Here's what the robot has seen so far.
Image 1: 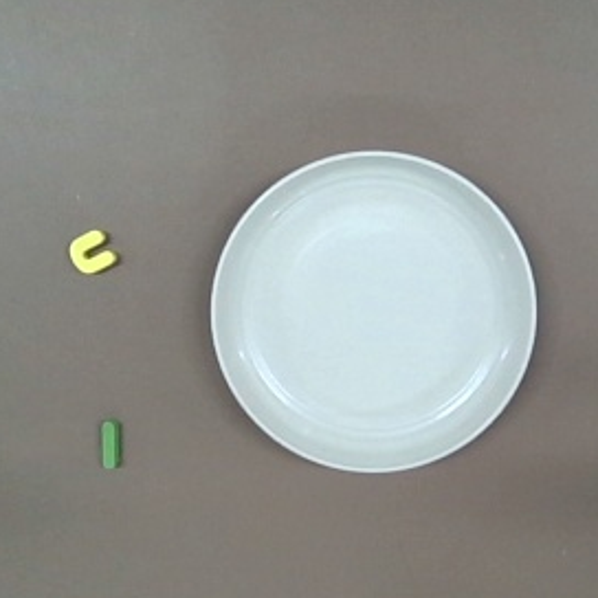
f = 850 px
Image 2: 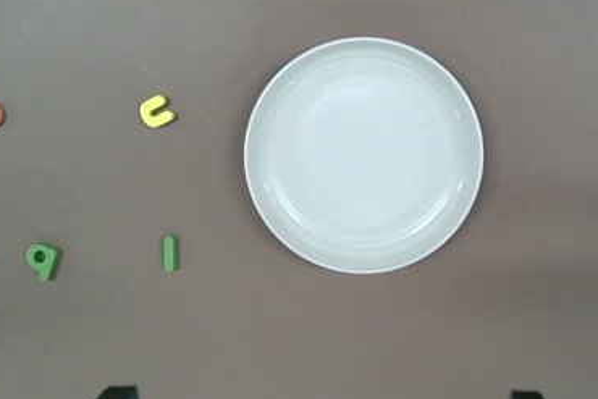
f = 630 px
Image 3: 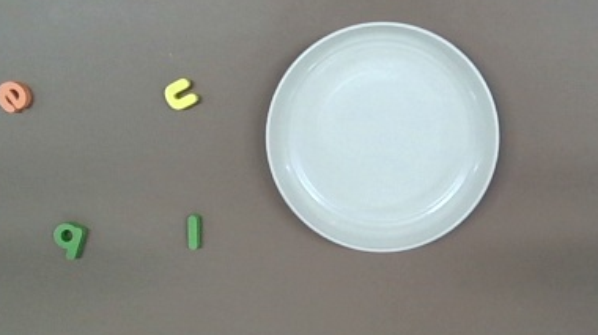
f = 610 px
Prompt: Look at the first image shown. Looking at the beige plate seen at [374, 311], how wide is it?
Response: About 198 mm

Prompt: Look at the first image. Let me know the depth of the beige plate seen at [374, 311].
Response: About 538 mm

